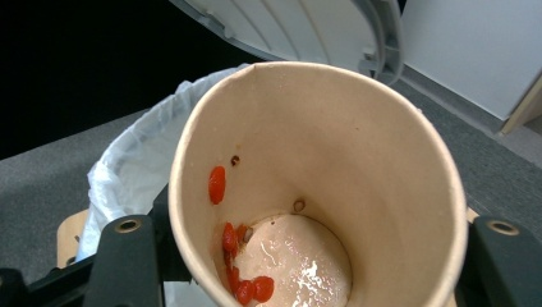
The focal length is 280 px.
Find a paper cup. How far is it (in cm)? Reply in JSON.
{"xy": [339, 150], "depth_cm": 12.1}
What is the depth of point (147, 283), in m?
0.051
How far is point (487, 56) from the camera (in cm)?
124.8
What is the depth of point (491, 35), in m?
1.201
